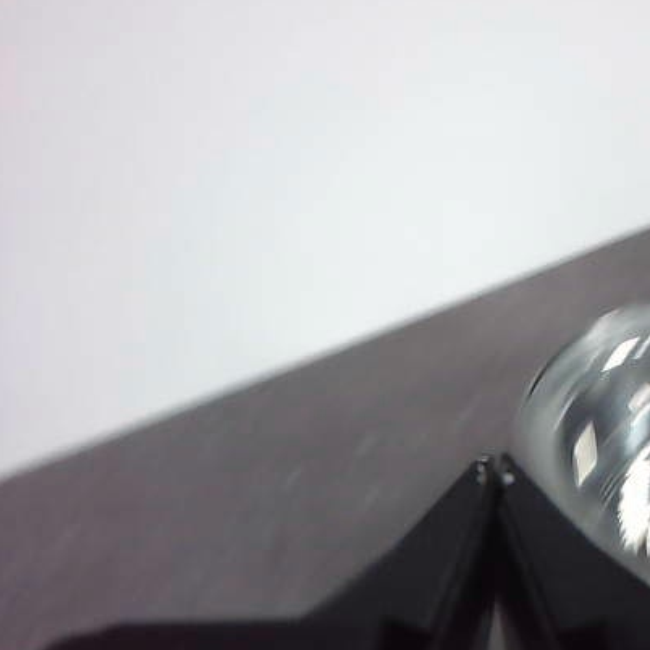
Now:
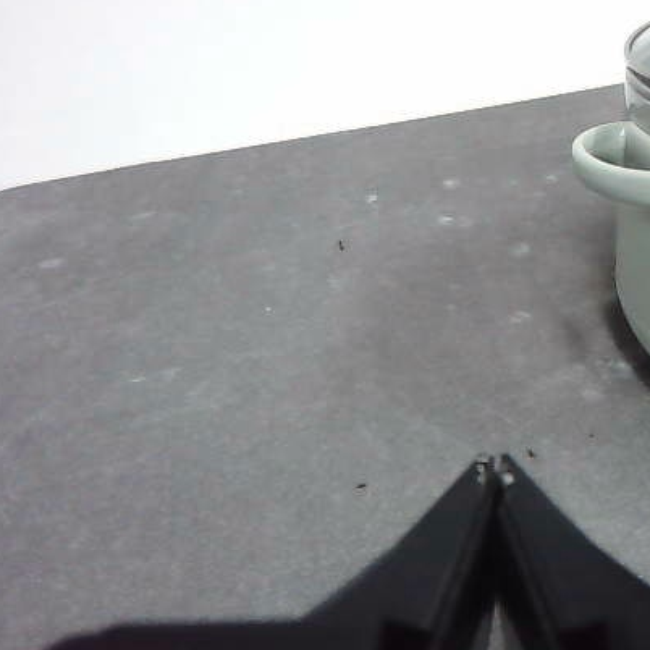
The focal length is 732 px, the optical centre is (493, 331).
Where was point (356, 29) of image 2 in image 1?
[244, 305]
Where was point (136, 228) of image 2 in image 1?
[63, 568]
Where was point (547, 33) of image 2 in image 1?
[420, 270]
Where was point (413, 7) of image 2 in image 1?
[294, 275]
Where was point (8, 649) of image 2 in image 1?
out of view
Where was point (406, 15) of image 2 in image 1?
[289, 283]
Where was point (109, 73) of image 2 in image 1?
[3, 396]
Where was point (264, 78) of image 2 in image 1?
[161, 365]
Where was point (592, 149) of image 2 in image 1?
hidden
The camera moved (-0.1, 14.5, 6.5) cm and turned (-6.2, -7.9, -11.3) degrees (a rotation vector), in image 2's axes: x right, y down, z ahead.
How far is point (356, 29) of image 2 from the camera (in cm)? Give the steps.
Same point in image 1: (244, 305)
Lens distortion: small
Corrected for the turn = (244, 305) rotated by (6.2, 7.9, 11.3) degrees = (367, 190)
Disparity in y = 190 - 29 = 161 px
Pixels from centre = 190 - 331 = -141 px
Depth = (focal length * move down - pixels from centre * move ahead) / disparity = (732 * 14.5 - (-141) * 6.5) / 161 = (10614 - (-916.5)) / 161 = 11530.5 / 161 = 71.6 cm
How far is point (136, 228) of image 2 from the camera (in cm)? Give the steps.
Same point in image 1: (63, 568)
Lens distortion: small
Corrected for the turn = (63, 568) rotated by (6.2, 7.9, 11.3) degrees = (170, 400)
Disparity in y = 400 - 228 = 172 px
Pixels from centre = 400 - 331 = 69 px
Depth = (focal length * move down - pixels from centre * move ahead) / disparity = (732 * 14.5 - 69 * 6.5) / 172 = (10614 - 448.5) / 172 = 10165.5 / 172 = 59.1 cm
